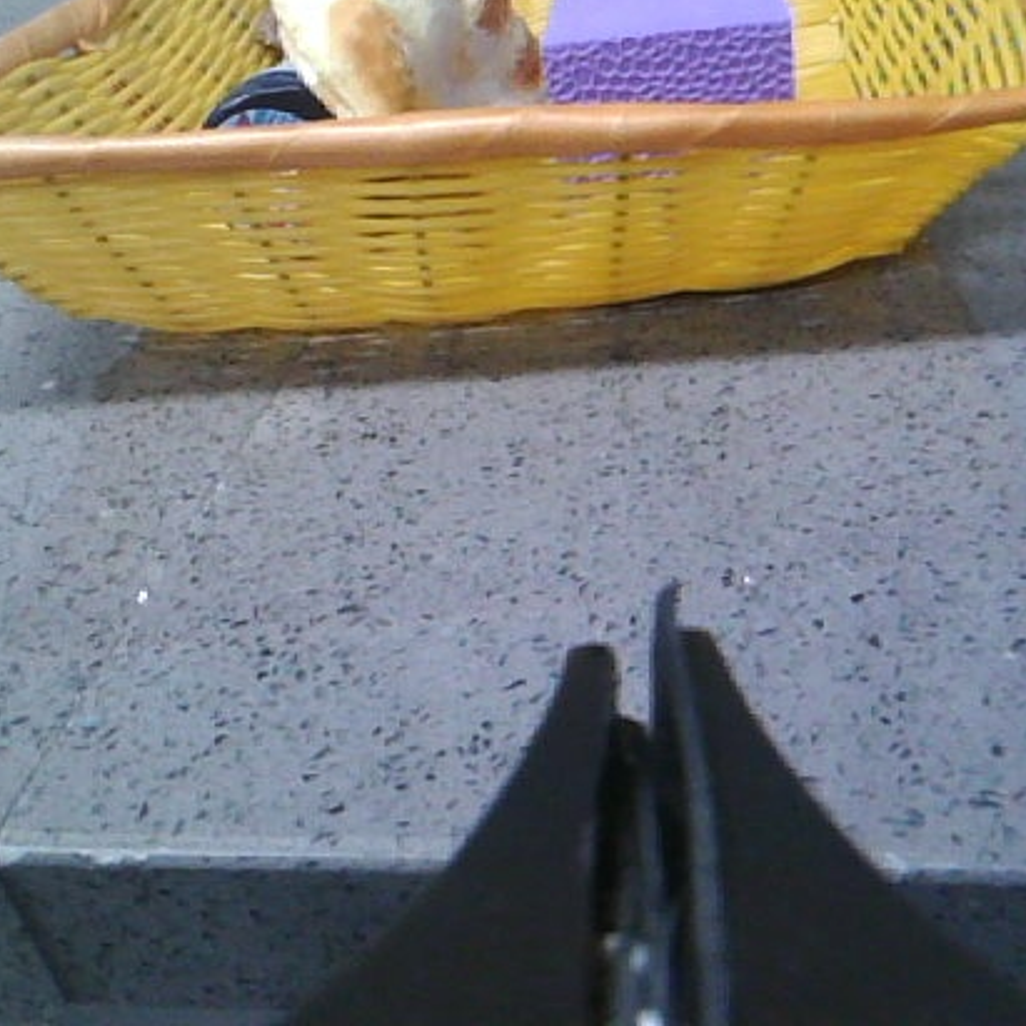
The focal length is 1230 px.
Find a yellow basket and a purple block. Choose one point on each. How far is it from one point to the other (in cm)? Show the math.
Yellow basket: pixel (48, 151), depth ≈ 25.7 cm
Purple block: pixel (692, 33), depth ≈ 28.9 cm
Difference across the image ≈ 14.0 cm
Depth difference = 28.9 - 25.7 = 3.2 cm
Total distance = √(difference across the image² + depth difference²) = √(14.0² + 3.2²) = 14.4 cm
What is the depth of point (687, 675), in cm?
10.3
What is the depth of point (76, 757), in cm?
20.6
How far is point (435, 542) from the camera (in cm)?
24.7
